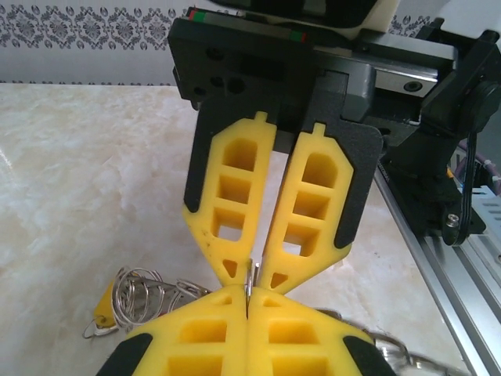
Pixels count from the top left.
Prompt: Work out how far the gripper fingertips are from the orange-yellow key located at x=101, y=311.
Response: The distance from the fingertips to the orange-yellow key located at x=101, y=311 is 18.0 cm.

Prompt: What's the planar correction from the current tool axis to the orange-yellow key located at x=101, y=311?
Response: To line the gripper up with the orange-yellow key located at x=101, y=311 in its own frame, it should move 10.9 cm to the left and 10.8 cm down.

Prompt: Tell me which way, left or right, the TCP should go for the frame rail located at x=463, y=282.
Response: Compared with the jaws, the frame rail located at x=463, y=282 is off to the right.

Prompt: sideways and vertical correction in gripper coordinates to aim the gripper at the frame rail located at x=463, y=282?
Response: In the end effector's frame, pointing the fingers straight at the frame rail located at x=463, y=282 calls for a shift of 18.3 cm to the right and 11.1 cm down.

